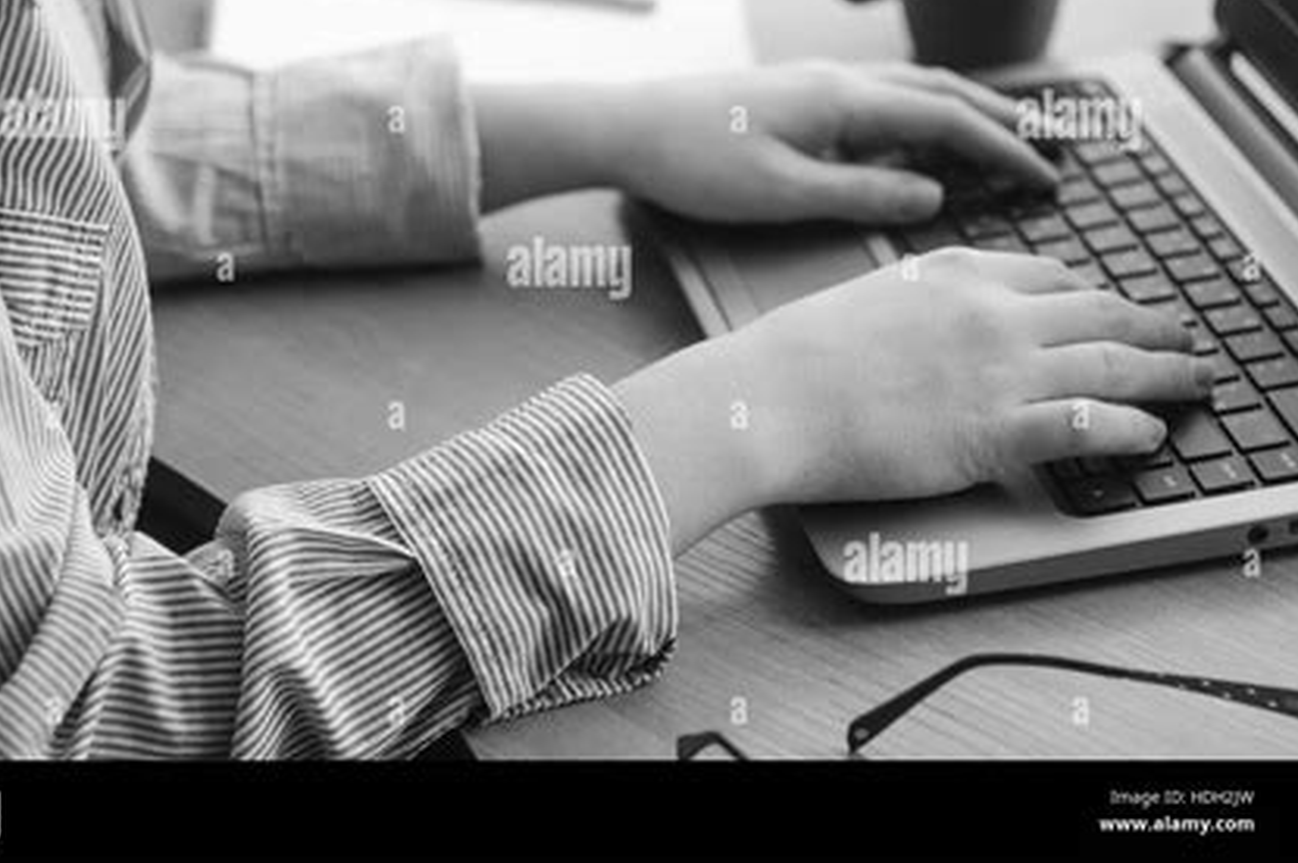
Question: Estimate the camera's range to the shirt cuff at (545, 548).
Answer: About 33.6 in.

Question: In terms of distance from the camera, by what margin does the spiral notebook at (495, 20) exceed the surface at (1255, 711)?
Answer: About 13.4 in.

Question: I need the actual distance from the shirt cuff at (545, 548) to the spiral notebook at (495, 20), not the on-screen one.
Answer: About 14.5 in.

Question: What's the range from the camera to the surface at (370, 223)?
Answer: About 40.9 in.

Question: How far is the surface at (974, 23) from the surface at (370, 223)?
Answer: About 9.4 in.

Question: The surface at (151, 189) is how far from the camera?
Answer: About 41.6 in.

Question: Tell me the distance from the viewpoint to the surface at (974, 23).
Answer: About 43.1 in.

